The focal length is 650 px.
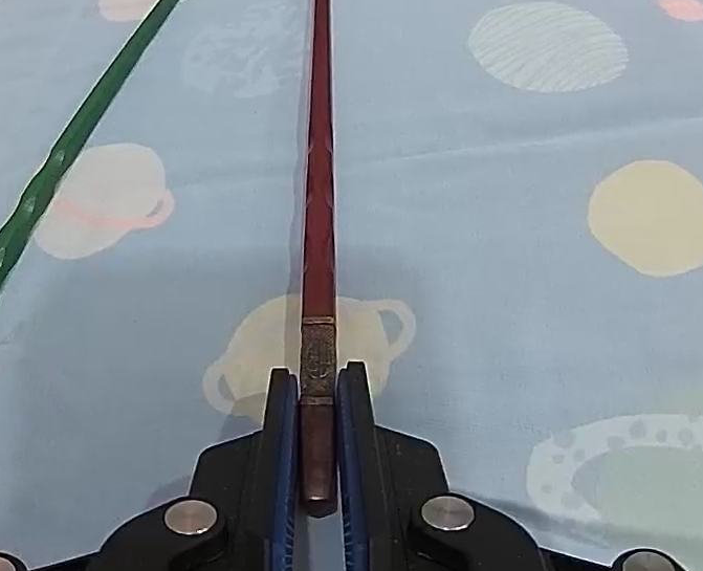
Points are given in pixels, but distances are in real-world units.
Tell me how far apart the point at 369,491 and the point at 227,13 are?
182mm

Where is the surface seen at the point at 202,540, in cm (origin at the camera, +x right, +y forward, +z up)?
(-1.7, 7.2, -3.1)

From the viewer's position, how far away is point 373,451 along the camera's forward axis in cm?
9.3

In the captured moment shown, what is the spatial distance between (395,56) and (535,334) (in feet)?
0.33

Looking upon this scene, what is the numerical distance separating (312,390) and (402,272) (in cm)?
3.5

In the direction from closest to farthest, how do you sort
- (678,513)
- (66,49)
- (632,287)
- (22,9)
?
(678,513) < (632,287) < (66,49) < (22,9)

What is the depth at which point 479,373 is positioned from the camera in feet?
0.43

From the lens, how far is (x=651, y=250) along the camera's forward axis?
140 mm

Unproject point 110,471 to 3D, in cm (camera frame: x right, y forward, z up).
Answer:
(-5.0, 12.7, -4.0)

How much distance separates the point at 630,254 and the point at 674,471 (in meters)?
0.05

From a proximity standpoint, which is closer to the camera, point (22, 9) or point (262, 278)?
point (262, 278)

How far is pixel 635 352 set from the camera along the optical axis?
128 millimetres

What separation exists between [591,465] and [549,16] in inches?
5.60

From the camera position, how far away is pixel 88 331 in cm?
14.6

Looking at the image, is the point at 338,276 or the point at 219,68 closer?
the point at 338,276

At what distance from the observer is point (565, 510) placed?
113mm

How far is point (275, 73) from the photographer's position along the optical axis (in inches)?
7.41

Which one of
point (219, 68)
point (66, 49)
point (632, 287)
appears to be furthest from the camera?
point (66, 49)

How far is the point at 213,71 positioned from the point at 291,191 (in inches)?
2.36

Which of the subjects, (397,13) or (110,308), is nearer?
(110,308)

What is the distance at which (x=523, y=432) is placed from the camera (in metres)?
0.12

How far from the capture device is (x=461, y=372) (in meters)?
0.13

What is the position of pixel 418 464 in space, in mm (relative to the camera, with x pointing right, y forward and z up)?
(10, 92, -26)
